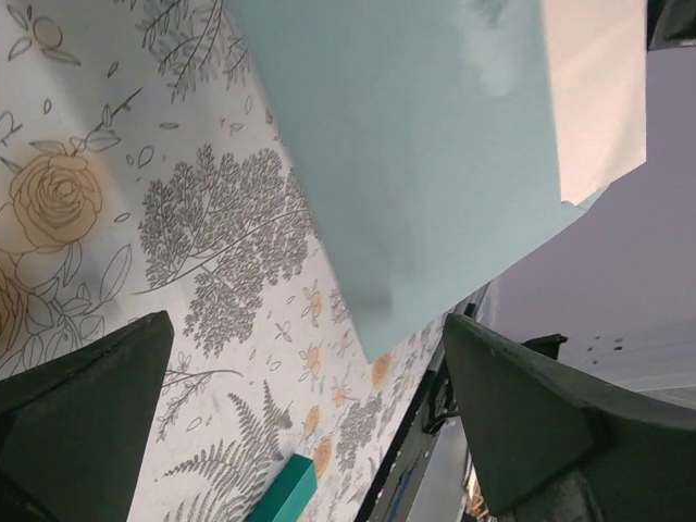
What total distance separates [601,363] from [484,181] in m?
0.429

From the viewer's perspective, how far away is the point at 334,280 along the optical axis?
0.291 m

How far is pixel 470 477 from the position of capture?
92.3 centimetres

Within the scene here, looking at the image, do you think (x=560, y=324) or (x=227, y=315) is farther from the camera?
(x=560, y=324)

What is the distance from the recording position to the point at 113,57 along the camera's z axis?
5.34 inches

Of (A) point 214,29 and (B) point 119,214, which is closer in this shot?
(B) point 119,214

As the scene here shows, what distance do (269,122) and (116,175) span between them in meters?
0.084

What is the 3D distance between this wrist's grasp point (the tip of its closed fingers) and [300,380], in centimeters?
13.3

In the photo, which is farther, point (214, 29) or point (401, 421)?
point (401, 421)

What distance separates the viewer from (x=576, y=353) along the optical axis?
0.535m

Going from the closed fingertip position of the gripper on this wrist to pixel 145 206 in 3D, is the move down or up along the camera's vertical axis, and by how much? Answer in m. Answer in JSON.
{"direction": "up", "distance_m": 0.039}

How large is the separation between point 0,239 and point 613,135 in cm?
19.9

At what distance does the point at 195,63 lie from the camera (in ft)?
0.543

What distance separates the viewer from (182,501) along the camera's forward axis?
19.2cm

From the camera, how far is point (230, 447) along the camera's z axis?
218mm

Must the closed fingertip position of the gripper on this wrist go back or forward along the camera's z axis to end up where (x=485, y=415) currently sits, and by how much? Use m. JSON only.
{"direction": "back", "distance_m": 0.030}

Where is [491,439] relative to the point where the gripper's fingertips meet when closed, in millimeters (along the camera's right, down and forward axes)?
(48, 22, -35)

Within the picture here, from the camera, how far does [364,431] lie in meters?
0.385

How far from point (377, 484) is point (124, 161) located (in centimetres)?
40.0

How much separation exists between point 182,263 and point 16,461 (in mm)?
110

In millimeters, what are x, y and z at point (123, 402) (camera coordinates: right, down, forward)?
(-54, 34, 108)

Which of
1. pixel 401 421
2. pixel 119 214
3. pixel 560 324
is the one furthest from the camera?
pixel 560 324

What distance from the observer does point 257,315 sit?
22.2 cm

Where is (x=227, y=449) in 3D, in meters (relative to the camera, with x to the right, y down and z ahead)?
(-0.057, 0.089, 0.216)

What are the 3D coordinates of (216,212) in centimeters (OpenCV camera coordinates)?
(-5.3, -2.0, 18.7)

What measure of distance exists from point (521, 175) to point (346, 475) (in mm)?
284

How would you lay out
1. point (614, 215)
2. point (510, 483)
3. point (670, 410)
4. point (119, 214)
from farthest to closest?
point (614, 215) > point (119, 214) > point (510, 483) > point (670, 410)
